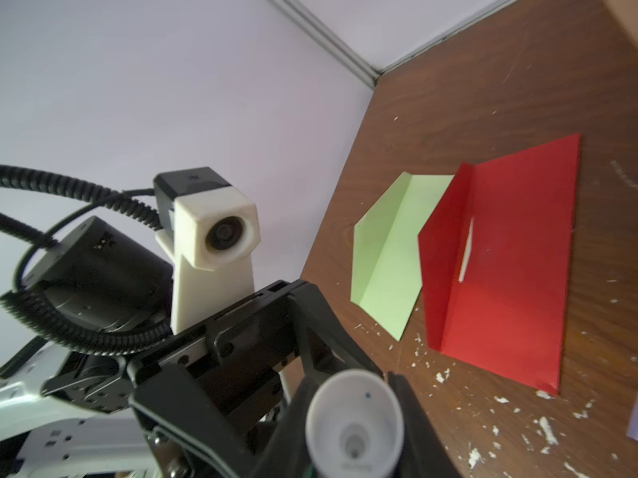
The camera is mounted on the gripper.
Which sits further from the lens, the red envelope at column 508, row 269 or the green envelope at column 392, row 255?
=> the green envelope
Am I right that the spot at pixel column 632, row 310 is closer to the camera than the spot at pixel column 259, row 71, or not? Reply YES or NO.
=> YES
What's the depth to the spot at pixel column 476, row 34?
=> 44.3 centimetres
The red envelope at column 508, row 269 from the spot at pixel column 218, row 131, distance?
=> 61.9 centimetres
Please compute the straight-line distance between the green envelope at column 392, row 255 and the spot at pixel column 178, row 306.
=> 36.1 centimetres
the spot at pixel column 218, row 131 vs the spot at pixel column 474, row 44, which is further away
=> the spot at pixel column 218, row 131
